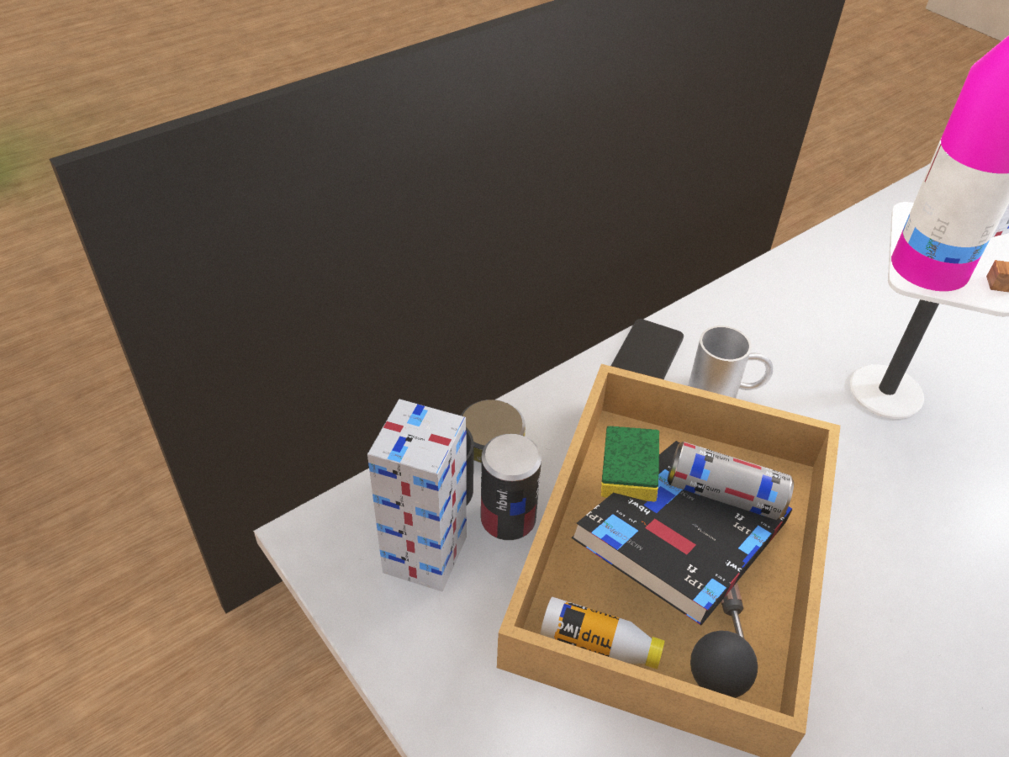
please estimate depth for the book at (x=678, y=542)
Report lengths in centimeters. Number only. -> 97.8
what is distance of the phone at (x=648, y=349) to the camera
Report lengths in centimeters. Number only. -> 128.1
Roughly how far is the can at (x=509, y=486) from the phone at (x=648, y=349) in the actual scene? Report lengths in centimeters. Number only. -> 38.9
Range to the point at (x=60, y=271)? Report lengths in centimeters. Number only. -> 242.8
What distance separates the book at (x=678, y=542) from the bottle at (x=600, y=633)? Report lengths in centimeters. Number only. -> 13.0
